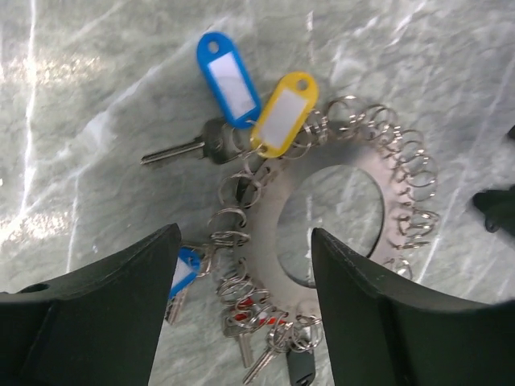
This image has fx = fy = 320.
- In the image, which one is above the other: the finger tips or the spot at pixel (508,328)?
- the finger tips
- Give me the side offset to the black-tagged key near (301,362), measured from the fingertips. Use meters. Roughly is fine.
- right 0.04 meters
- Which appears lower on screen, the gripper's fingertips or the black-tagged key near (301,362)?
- the black-tagged key near (301,362)
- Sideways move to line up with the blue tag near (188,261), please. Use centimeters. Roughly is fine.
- left 3 centimeters
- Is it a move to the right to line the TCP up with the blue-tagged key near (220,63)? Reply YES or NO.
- NO
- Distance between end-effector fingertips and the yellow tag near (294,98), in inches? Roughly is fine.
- 3 inches
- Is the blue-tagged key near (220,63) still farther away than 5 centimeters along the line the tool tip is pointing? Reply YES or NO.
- YES
